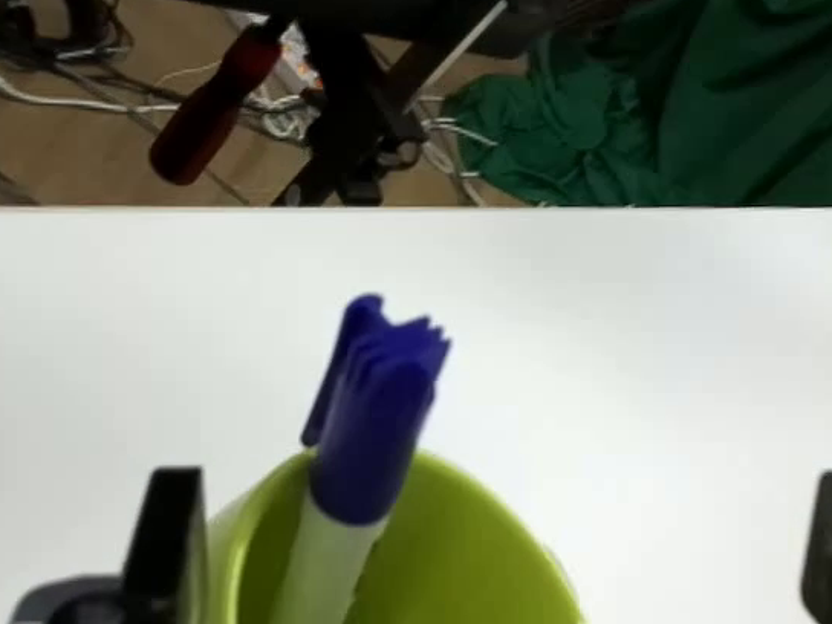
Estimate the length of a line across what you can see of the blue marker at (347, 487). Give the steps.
Physical size ≈ 1.5 cm
Endpoints: (309, 474), (394, 504)
Size in pixels = √((394 − 309)² + (504 − 474)²) = 90 px
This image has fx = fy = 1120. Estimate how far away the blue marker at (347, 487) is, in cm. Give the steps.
Depth = focal length × physical size ÷ size in pixels = 1120 × 1.5 ÷ 90 = 18.7 cm
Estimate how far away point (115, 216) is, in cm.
33.4
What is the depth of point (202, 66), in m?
1.668
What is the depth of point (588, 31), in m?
2.445
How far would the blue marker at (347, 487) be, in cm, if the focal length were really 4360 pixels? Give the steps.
Depth = focal length × physical size ÷ size in pixels = 4360 × 1.5 ÷ 90 = 72.7 cm
